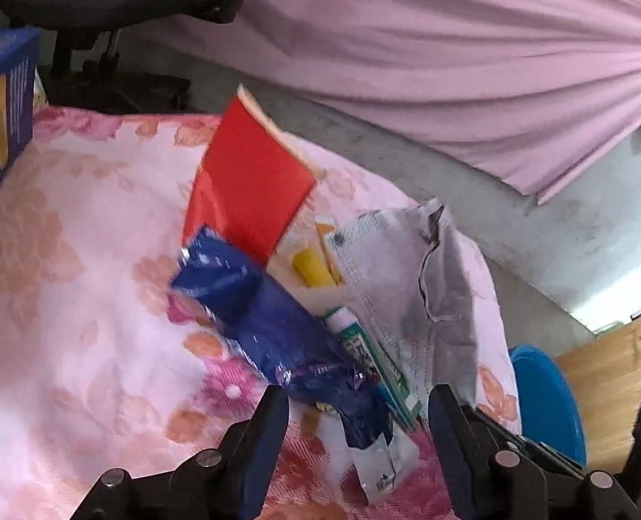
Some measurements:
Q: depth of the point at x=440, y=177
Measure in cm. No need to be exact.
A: 122 centimetres
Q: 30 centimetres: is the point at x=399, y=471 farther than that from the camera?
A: No
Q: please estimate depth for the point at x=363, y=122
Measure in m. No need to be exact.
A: 1.07 metres
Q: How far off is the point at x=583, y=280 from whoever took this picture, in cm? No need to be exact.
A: 161 centimetres
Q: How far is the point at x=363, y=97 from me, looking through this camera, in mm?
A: 929 millimetres
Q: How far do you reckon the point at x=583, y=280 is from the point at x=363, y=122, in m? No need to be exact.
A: 1.65 metres
